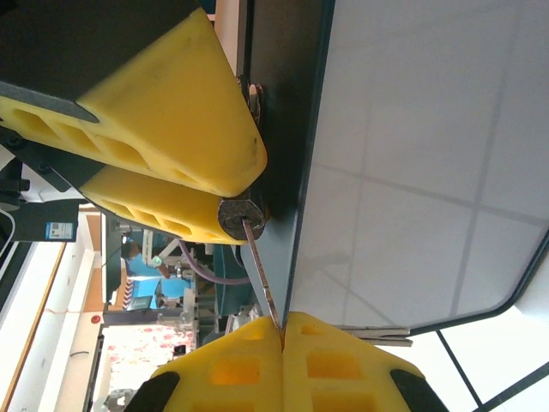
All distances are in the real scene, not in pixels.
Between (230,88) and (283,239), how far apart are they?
0.051 metres

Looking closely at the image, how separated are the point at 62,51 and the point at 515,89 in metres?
0.125

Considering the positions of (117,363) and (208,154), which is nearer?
(208,154)

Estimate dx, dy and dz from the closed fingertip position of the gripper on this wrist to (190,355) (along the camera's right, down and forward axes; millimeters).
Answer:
(-19, -4, -23)

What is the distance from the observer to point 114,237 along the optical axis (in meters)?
1.021

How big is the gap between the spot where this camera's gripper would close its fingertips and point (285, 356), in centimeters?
2.5

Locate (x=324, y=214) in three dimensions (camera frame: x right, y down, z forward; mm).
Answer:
(15, 1, 104)

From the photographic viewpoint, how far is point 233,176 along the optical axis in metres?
0.080

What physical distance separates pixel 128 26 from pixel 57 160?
7.6 centimetres

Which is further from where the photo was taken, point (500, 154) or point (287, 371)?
point (500, 154)

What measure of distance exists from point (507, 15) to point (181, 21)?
0.290 ft

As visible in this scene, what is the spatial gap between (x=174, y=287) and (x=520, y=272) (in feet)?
11.967

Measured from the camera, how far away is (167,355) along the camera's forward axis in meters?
3.561

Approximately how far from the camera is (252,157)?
83mm

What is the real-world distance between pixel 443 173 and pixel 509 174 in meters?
0.031

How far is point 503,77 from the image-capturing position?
0.102m

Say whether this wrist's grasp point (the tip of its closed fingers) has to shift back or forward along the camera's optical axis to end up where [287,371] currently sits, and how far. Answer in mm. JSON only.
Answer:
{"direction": "back", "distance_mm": 30}

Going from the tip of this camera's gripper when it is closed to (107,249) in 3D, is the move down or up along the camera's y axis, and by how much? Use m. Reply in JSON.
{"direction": "down", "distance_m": 0.084}

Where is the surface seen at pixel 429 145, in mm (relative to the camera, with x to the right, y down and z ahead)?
(49, -20, 106)

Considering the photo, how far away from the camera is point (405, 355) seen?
24.8 cm

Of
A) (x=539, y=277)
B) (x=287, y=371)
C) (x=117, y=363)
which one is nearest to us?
(x=287, y=371)

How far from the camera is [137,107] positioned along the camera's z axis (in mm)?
66

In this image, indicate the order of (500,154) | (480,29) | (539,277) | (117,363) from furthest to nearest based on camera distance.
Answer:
(117,363)
(539,277)
(500,154)
(480,29)

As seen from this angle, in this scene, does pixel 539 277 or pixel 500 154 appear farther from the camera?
pixel 539 277

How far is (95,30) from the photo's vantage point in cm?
6.8

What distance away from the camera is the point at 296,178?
96mm

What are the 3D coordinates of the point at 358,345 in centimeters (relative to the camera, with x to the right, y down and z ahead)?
(1.8, 2.9, 7.2)
